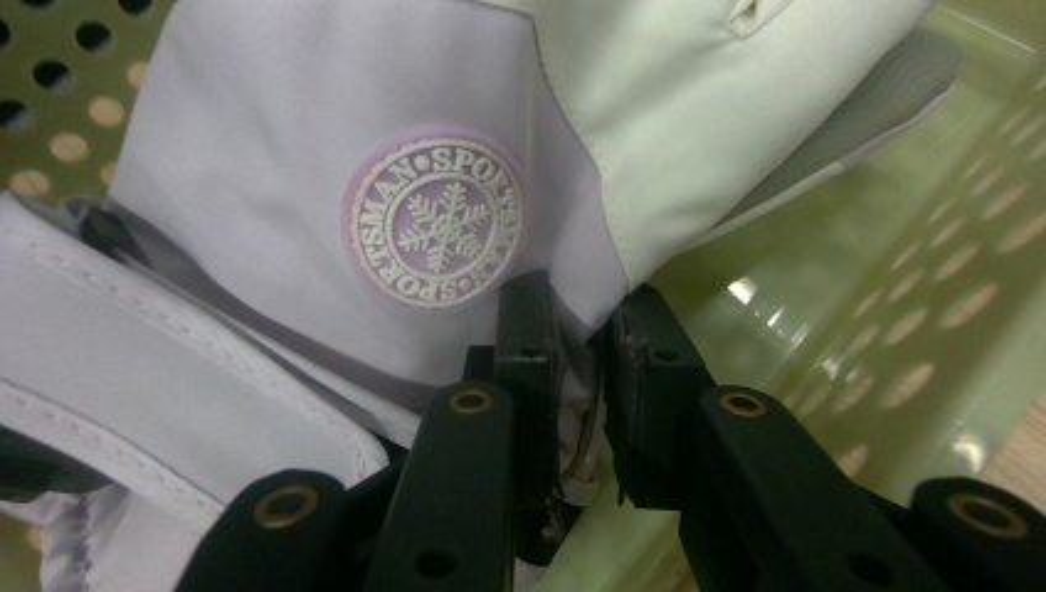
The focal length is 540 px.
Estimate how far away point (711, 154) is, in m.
0.086
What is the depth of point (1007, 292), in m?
0.138
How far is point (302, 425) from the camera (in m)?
0.085
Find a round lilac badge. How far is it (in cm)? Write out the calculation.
Location: (435, 218)
Edges: (435, 136), (435, 307)
Size in pixels = 307 - 136 = 171 px
True size ≈ 2.8 cm
Depth = focal length × true size / size in pixels = 540 × 2.8 / 171 = 8.8 cm
